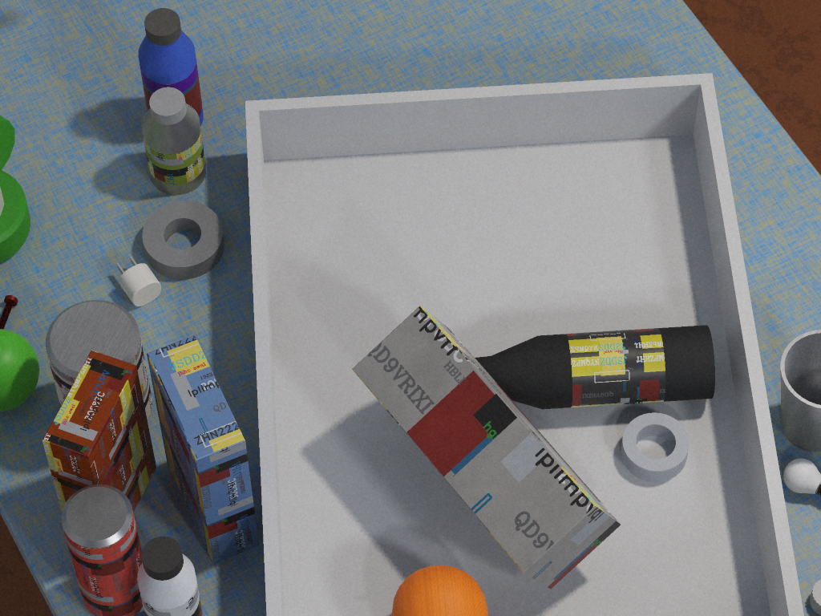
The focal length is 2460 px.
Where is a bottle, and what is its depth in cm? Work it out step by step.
Location: (173, 143)
Endpoints: (144, 145), (201, 136)
Size in pixels = √((201 - 144)² + (145 - 136)²) = 58 px
Real size ≈ 4.9 cm
Depth = focal length · real size / size in pixels = 2460 · 4.9 / 58 = 207.8 cm
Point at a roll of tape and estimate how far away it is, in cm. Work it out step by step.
Location: (188, 257)
Endpoints: (143, 245), (222, 234)
Size in pixels = √((222 - 143)² + (245 - 234)²) = 80 px
Real size ≈ 6.7 cm
Depth = focal length · real size / size in pixels = 2460 · 6.7 / 80 = 206.0 cm
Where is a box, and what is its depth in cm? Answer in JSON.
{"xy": [204, 448], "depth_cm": 180.4}
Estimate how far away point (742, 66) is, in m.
3.374
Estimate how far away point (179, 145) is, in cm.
207.5
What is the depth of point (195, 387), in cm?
183.2
